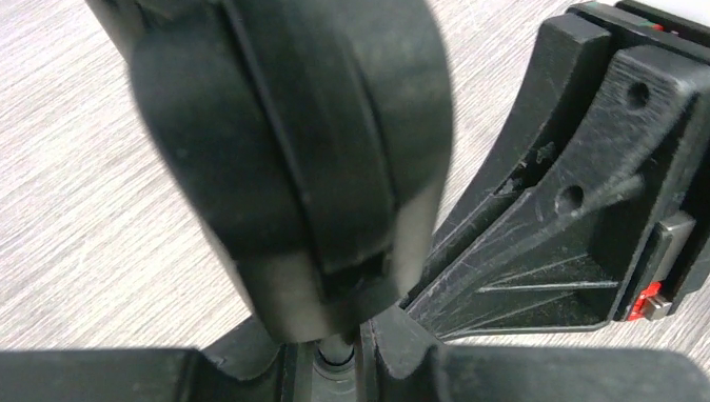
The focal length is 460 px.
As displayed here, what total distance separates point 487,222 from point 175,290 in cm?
24.3

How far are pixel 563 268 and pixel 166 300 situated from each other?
0.868ft

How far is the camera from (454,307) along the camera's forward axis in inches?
6.43

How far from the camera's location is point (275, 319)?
6.7cm

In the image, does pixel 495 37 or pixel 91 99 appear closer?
pixel 91 99

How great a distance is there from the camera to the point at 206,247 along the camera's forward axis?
1.102ft

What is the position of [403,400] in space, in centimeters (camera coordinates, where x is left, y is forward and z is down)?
(-0.5, 4.7, 2.1)

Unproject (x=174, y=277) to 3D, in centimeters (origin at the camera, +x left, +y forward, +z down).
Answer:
(13.2, 32.5, 5.6)

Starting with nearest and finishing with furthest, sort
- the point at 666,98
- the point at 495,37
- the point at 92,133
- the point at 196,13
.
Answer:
1. the point at 196,13
2. the point at 666,98
3. the point at 92,133
4. the point at 495,37

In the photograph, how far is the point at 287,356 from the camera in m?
0.08

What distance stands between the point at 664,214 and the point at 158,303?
0.990 feet

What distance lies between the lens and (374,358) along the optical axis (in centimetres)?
7.7

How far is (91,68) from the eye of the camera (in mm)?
412

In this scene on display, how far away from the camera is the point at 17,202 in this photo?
351 millimetres

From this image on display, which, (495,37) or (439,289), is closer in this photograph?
(439,289)

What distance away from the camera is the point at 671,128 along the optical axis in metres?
0.12

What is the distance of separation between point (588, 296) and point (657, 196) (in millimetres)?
53

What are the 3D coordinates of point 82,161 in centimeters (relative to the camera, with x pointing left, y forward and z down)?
(22.5, 36.8, -3.3)

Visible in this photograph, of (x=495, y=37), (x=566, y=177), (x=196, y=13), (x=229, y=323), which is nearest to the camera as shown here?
(x=196, y=13)

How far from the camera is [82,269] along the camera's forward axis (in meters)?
0.33

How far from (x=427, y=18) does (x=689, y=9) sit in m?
0.12

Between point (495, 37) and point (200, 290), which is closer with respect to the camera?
point (200, 290)

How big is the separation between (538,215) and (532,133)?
0.098 feet
